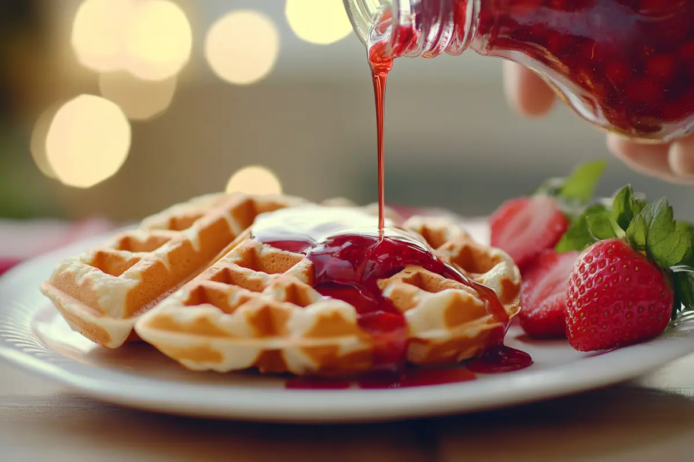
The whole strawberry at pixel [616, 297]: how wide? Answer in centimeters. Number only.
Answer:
3.3
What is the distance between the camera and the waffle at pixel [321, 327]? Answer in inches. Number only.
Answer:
13.0
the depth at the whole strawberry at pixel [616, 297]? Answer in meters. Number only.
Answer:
0.348
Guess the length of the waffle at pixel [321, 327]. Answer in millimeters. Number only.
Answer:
115
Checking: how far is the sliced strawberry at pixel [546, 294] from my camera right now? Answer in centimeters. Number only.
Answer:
39.6
